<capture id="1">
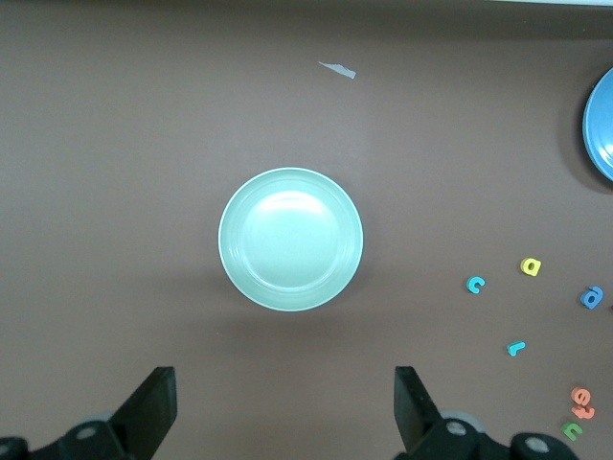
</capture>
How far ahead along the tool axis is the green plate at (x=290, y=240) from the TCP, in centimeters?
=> 36.5
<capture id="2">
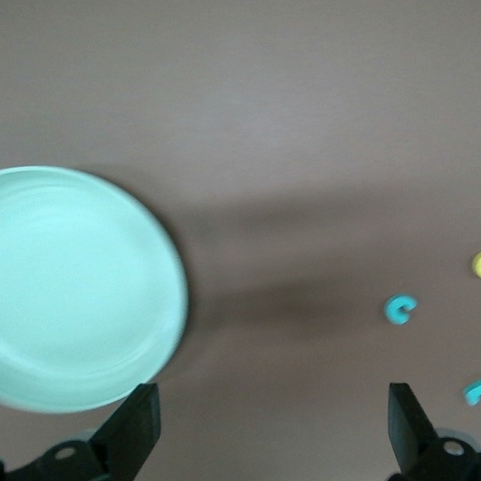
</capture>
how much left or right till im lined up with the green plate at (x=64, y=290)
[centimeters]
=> 18.3 to the left
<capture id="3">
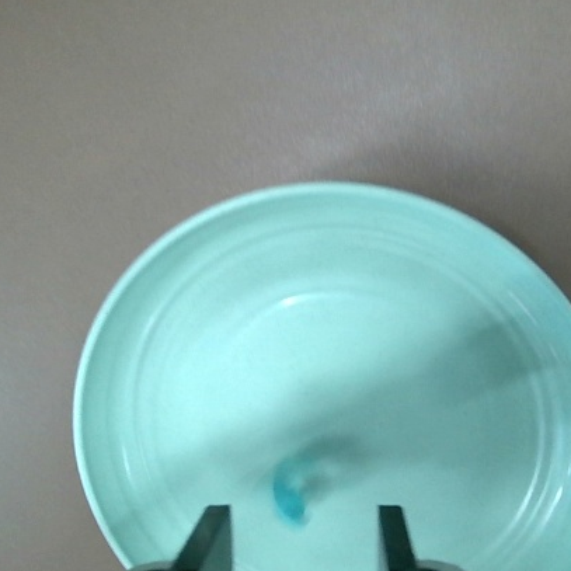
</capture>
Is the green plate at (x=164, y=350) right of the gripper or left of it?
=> left
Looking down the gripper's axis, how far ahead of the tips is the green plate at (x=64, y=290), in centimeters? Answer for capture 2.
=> 15.4
